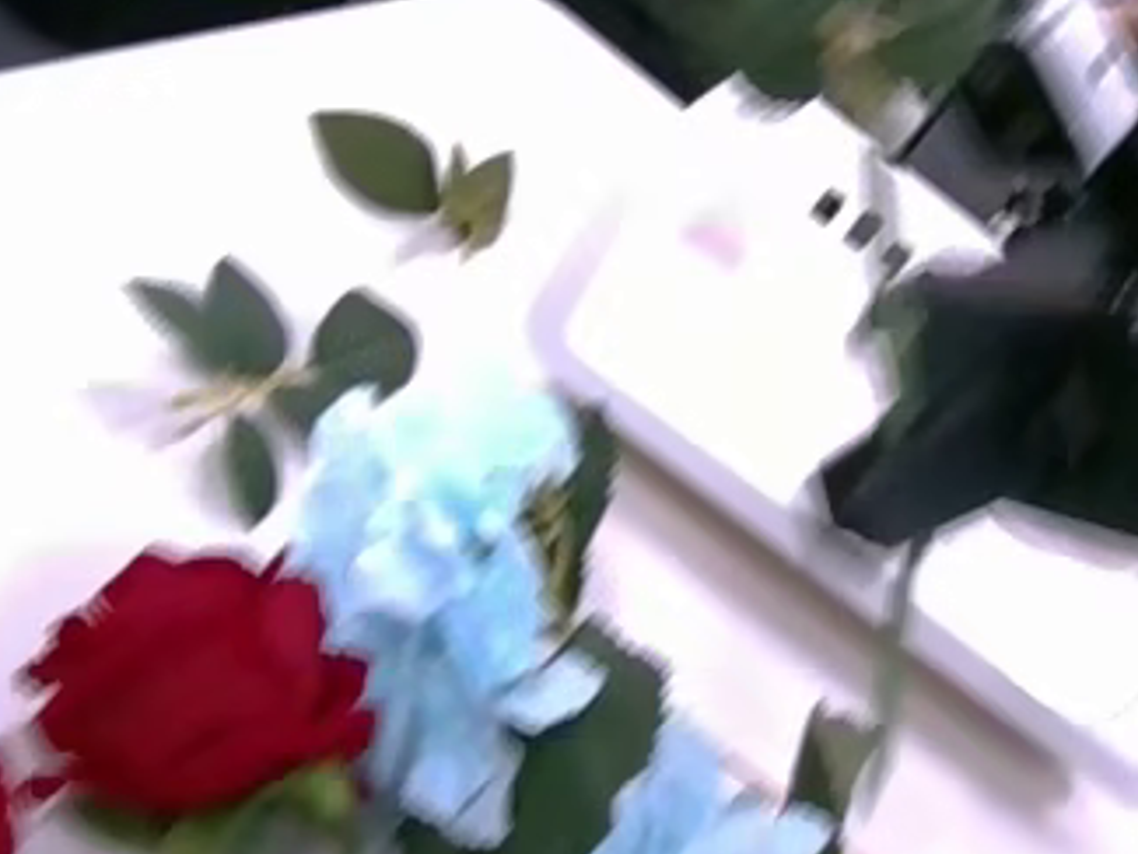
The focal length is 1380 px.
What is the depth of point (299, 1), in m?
2.305
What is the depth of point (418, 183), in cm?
66.1
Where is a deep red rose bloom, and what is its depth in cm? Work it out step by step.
Position in the image: (173, 687)
Opposite edges: (172, 559), (226, 802)
Apparent span = √((226 - 172)² + (802 - 559)²) = 249 px
Real span ≈ 6.1 cm
Distance from the camera = focal length × real span / apparent span = 1380 × 6.1 / 249 = 33.8 cm
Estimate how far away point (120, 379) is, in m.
0.467
